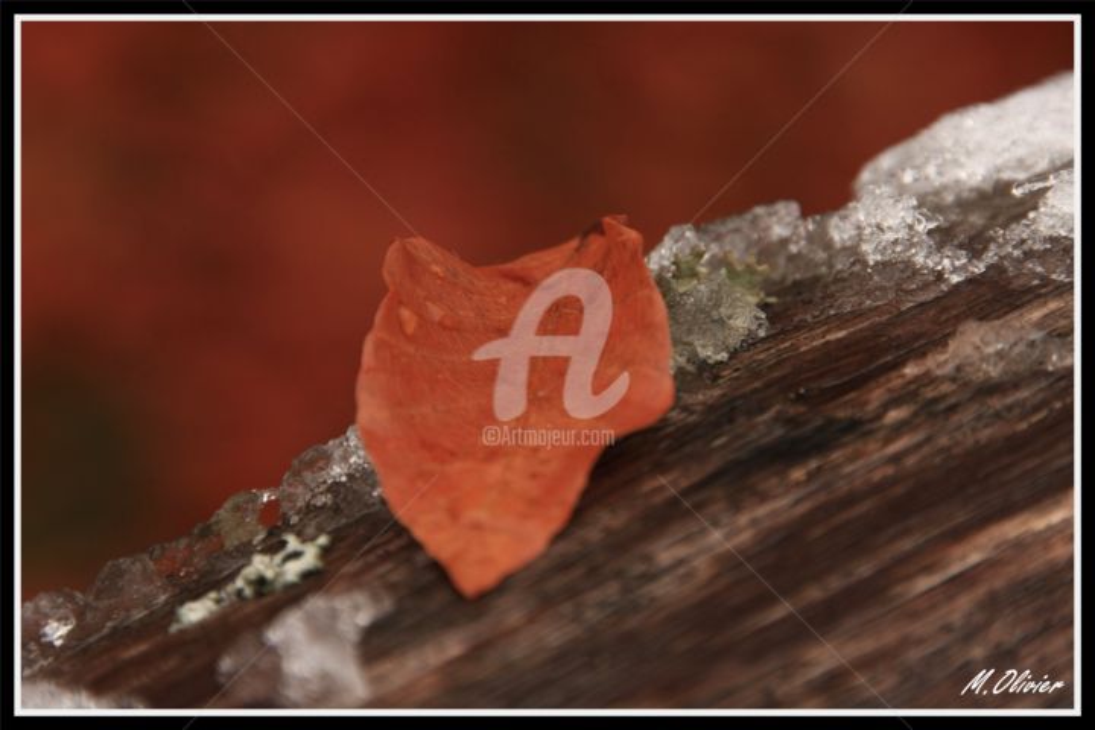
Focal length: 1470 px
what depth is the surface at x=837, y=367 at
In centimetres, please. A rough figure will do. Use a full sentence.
The distance from the camera to the surface at x=837, y=367 comes out to 21 cm.
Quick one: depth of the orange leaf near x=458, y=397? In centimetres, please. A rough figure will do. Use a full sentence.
The camera depth at the orange leaf near x=458, y=397 is 20 cm.
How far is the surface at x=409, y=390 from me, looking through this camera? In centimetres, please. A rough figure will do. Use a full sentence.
The range from the camera to the surface at x=409, y=390 is 20 cm.
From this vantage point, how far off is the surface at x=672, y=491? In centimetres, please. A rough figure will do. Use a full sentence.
The surface at x=672, y=491 is at a depth of 20 cm.
